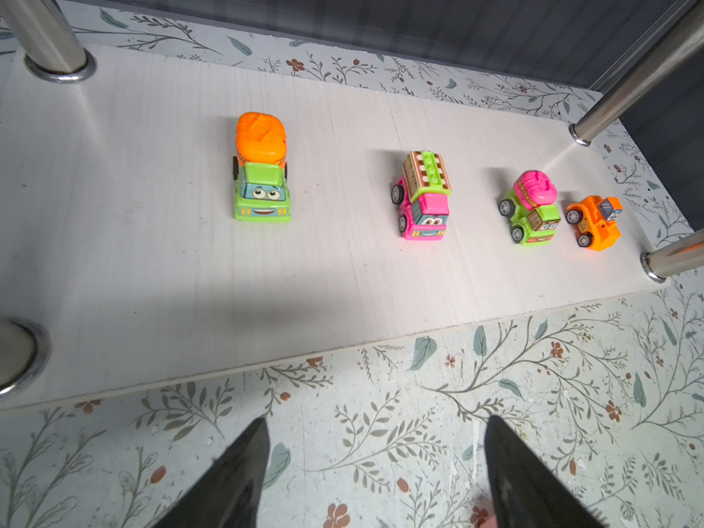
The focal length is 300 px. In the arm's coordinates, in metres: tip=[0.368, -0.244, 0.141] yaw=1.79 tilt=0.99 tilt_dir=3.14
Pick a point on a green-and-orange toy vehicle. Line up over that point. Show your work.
Green-and-orange toy vehicle: at (260, 167)
Spot straight below the gripper: (315, 435)
Gap right in the picture ≈ -0.053 m
Gap up in the picture ≈ 0.115 m
Picture right, in the arm's axes = (cos(yaw), sin(yaw)) = (cos(1.79), sin(1.79)) = (-0.217, 0.976)
Picture up, in the arm's axes = (-sin(yaw), cos(yaw)) = (-0.976, -0.217)
Move = gap right × picture right + gap up × picture up = -0.053 × (-0.217, 0.976) + 0.115 × (-0.976, -0.217) = (-0.101, -0.077) m
New position = tip + move = (0.368, -0.244) + (-0.101, -0.077) = (0.267, -0.321) m
Distance to move = √((-0.101)² + (-0.077)²) = 0.127 m
Lined up before moving (within 0.02 m)? 0.127 ≥ 0.02, so no
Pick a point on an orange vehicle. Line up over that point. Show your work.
Orange vehicle: at (594, 213)
Spot straight below the gripper: (315, 435)
Gap right in the picture ≈ 0.214 m
Gap up in the picture ≈ 0.156 m
Picture right, in the arm's axes = (cos(yaw), sin(yaw)) = (cos(1.79), sin(1.79)) = (-0.217, 0.976)
Picture up, in the arm's axes = (-sin(yaw), cos(yaw)) = (-0.976, -0.217)
Move = gap right × picture right + gap up × picture up = 0.214 × (-0.217, 0.976) + 0.156 × (-0.976, -0.217) = (-0.199, 0.175) m
New position = tip + move = (0.368, -0.244) + (-0.199, 0.175) = (0.169, -0.069) m
Distance to move = √((-0.199)² + 0.175²) = 0.265 m
Lined up before moving (within 0.02 m)? 0.265 ≥ 0.02, so no
